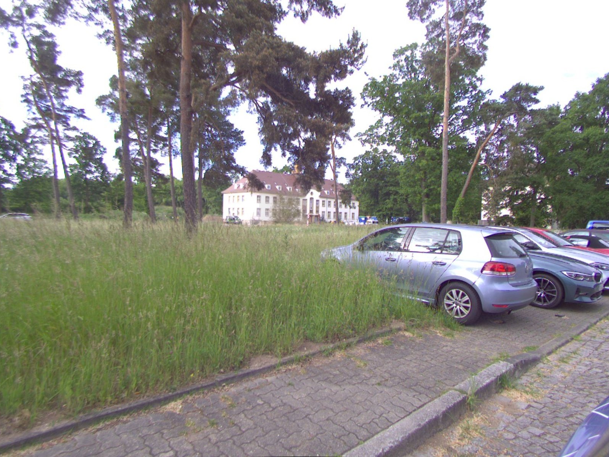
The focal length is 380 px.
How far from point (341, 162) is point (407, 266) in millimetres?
61392

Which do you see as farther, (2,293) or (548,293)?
(548,293)

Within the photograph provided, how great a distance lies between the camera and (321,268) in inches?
213

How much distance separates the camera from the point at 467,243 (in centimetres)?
580

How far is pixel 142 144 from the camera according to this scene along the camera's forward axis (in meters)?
45.4

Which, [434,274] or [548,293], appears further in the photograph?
[548,293]

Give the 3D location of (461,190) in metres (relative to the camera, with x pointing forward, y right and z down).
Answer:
(59.39, 24.53, -5.66)

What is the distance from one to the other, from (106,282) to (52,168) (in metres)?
46.3

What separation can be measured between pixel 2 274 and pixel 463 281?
18.0 ft

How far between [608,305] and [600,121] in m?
77.8

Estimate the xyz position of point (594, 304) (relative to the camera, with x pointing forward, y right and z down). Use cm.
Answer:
(754, 572, 143)

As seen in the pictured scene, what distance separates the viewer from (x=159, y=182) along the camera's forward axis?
177 feet

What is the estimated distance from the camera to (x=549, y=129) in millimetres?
57864

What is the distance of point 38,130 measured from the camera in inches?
1818

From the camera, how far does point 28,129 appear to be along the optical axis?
43946mm

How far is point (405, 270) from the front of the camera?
535 cm

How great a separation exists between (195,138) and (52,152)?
4234cm

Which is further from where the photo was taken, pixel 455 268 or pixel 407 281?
pixel 407 281

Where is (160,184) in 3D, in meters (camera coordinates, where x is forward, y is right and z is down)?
(53.37, -20.54, -6.00)

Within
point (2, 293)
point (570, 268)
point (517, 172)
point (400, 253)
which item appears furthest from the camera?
point (517, 172)

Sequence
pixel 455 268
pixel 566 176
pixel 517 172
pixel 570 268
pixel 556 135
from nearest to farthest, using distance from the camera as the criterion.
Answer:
1. pixel 455 268
2. pixel 570 268
3. pixel 556 135
4. pixel 517 172
5. pixel 566 176

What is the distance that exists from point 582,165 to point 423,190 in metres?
34.6

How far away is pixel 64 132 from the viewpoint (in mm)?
47156
